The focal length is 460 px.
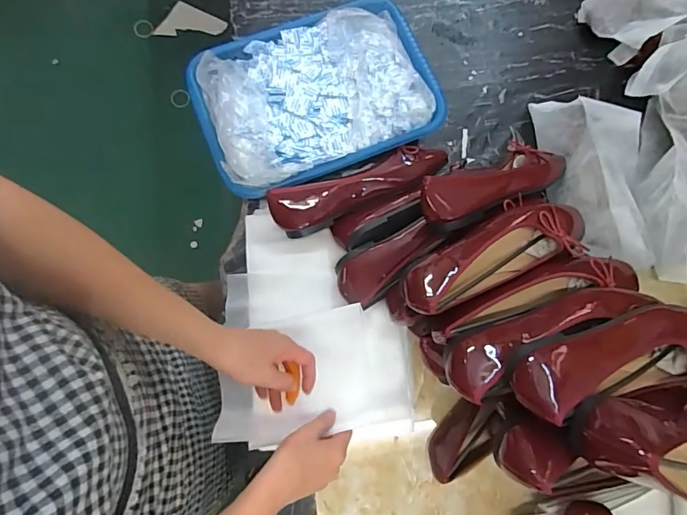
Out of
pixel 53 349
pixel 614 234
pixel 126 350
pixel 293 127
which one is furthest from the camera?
pixel 293 127

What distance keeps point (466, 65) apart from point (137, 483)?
724 mm

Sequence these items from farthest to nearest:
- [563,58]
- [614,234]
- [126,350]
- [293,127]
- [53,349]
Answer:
[563,58], [293,127], [614,234], [126,350], [53,349]

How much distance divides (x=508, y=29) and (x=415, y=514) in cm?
76.1

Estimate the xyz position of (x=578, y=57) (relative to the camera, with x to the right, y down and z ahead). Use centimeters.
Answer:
(39.4, -33.5, 74.3)

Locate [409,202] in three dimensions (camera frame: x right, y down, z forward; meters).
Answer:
(0.091, -0.075, 0.621)

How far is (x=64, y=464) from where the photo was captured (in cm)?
26.8

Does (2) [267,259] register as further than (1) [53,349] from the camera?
Yes

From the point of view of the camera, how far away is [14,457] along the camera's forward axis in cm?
25.8

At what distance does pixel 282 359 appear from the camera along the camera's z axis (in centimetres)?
51.1

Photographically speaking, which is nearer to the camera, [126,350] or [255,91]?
[126,350]

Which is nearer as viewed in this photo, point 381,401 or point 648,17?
point 381,401

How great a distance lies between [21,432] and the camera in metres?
0.272

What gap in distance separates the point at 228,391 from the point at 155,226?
1.097 metres

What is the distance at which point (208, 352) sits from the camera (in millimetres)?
460

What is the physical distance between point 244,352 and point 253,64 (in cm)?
43.0

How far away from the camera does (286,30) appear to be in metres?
0.679

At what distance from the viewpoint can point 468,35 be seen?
0.766m

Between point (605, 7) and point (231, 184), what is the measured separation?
657 millimetres

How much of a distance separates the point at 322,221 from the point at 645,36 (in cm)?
56.2

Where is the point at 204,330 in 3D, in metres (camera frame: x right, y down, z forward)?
(-0.133, 0.071, 0.456)

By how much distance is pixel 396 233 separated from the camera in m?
0.603

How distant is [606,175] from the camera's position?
22.91 inches
